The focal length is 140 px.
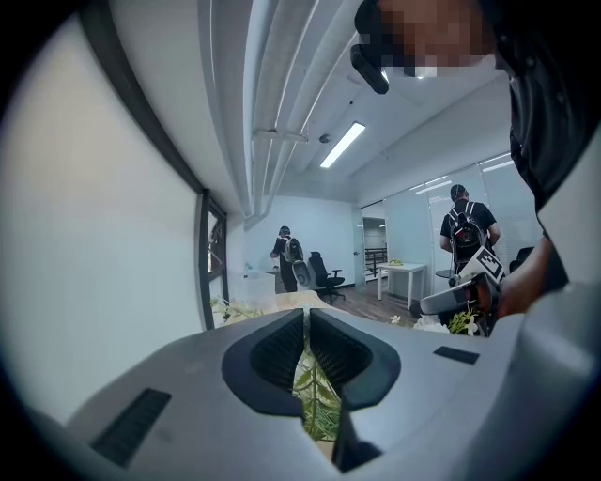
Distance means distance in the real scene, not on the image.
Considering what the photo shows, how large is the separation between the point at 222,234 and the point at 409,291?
122.20 inches

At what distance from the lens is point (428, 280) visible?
2.01 metres

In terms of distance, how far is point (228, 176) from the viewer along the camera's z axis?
1.00 meters

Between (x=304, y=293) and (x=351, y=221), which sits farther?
(x=351, y=221)

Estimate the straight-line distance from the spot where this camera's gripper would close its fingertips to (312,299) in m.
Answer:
1.09

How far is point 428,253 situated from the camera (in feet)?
6.64

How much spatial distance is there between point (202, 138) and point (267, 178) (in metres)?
2.61

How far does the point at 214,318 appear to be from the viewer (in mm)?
1161

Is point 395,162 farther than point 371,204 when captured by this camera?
No

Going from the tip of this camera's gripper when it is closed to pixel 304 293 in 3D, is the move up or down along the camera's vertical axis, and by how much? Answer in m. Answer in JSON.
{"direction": "down", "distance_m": 0.440}

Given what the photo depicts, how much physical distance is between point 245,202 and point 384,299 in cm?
320.2

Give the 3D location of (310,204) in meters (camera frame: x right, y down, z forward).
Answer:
(0.207, -0.842, 3.299)

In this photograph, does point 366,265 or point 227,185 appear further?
point 366,265

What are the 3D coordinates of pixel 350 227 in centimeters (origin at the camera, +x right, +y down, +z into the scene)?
(125.9, -30.7, 352.0)

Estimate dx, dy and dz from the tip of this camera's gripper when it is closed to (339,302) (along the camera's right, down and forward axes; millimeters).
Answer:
(736, 1193, 2497)

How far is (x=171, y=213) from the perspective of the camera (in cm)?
73.1

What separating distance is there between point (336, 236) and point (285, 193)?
62.81 inches

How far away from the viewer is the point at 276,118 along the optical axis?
2.428ft

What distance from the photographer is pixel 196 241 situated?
109.6 centimetres

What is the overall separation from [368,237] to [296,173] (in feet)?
8.29

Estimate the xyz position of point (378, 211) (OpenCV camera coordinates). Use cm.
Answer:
(202.3, -73.2, 341.5)

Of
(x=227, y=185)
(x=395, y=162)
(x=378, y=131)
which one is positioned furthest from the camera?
(x=395, y=162)

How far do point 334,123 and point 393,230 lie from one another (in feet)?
7.85

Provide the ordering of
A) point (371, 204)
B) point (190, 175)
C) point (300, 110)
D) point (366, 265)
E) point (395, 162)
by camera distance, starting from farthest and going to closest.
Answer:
point (366, 265) > point (371, 204) > point (395, 162) > point (190, 175) > point (300, 110)

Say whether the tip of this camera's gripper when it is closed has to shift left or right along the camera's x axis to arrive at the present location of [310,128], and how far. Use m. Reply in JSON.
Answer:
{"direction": "right", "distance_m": 0.137}

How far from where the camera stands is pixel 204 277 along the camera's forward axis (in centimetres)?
110.9

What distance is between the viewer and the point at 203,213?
1.14 meters
